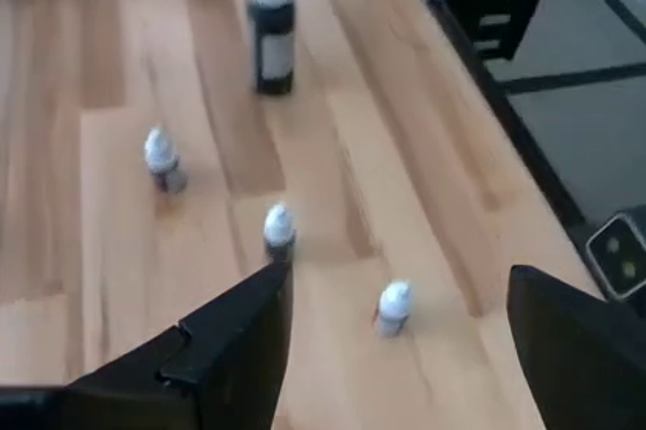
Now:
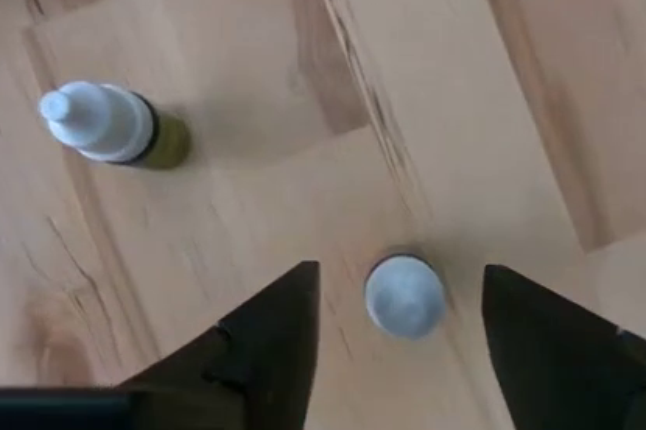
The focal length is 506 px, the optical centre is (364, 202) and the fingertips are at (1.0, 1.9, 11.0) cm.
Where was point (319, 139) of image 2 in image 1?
[352, 260]
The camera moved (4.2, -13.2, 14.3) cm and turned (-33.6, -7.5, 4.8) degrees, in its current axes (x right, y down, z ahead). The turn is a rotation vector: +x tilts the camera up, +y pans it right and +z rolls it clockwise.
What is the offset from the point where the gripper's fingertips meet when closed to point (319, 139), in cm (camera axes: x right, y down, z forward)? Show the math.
Same point in image 1: (352, 260)
Lens distortion: small
Without the rotation = (352, 260) rotated by (33.6, 7.5, -4.8) degrees = (415, -59)
Parallax in y = -59 - 139 = -198 px
Pixels from centre = -59 - 202 = -261 px
Depth = (focal length * move down - pixels from centre * move ahead) / parallax = (506 * (-13.2) - (-261) * 14.3) / (-198) = (-6679.2 - (-3732.3)) / (-198) = -2946.9 / (-198) = 14.9 cm
Right of the camera = (x - centre x) * depth / focal length = (319 - 364) * 14.9 / 506 = -1.3 cm
Down from the camera = (y - centre y) * depth / focal length = (139 - 202) * 14.9 / 506 = -1.9 cm
Offset = (right, down, depth) - fingertips = (-1.3, -1.9, 14.9) - (1.0, 1.9, 11.0) = (-2.3, -3.8, 3.9) cm
Between the fingers? no
